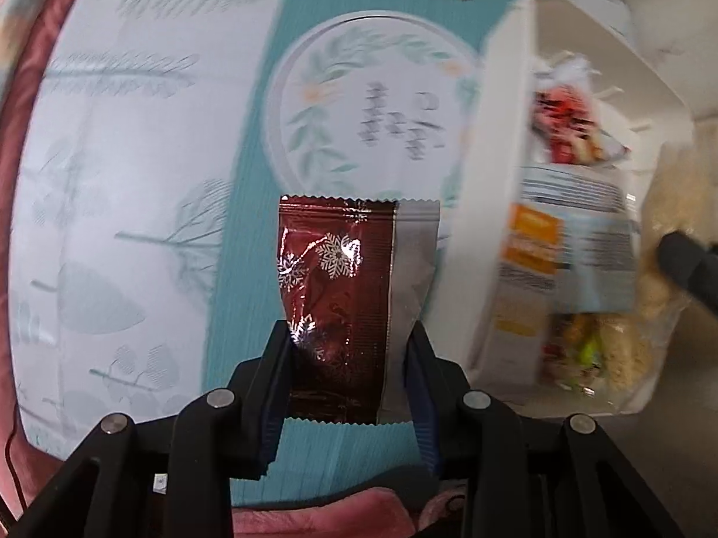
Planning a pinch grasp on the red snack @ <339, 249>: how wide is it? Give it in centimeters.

Best guess: 3.9 centimeters.

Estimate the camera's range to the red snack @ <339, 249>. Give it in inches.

Roughly 4.0 inches.

